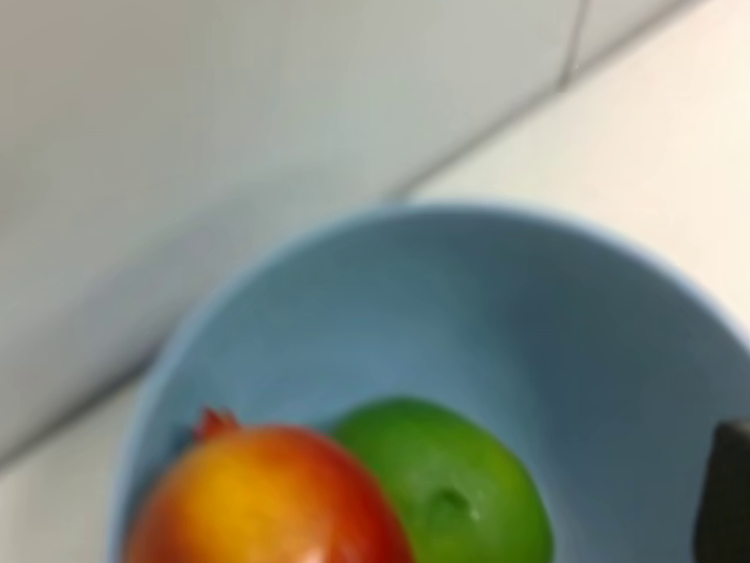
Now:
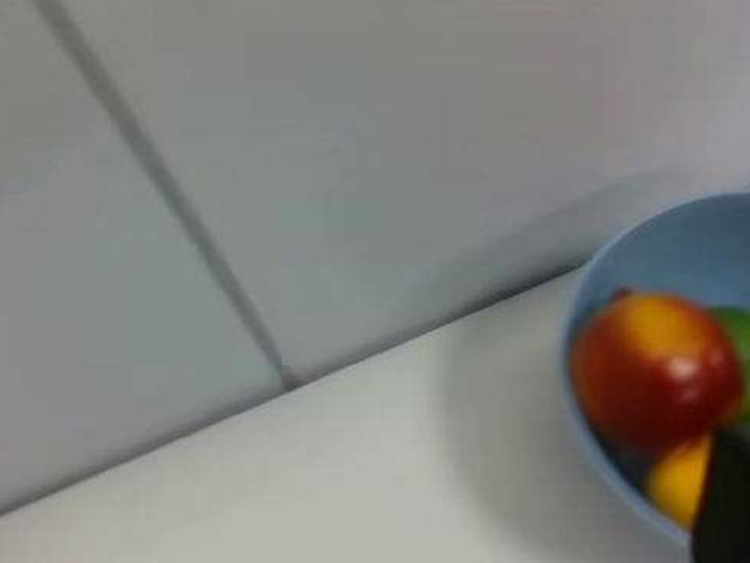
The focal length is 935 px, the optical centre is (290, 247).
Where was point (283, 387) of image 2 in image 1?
out of view
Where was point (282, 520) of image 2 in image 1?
out of view
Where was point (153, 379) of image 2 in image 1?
out of view
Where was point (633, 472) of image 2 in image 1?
out of view
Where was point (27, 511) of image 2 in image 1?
out of view
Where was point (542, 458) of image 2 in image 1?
out of view
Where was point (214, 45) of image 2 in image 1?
out of view
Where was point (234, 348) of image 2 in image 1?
out of view
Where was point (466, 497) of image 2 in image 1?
out of view
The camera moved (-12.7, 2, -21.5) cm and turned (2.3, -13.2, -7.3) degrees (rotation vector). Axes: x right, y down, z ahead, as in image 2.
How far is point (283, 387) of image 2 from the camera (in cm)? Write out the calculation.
In image 1: out of view, so can't triangulate
Depth by eye ≈ 56.7 cm
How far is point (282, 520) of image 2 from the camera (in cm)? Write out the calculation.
In image 1: out of view, so can't triangulate
Depth by eye ≈ 51.8 cm
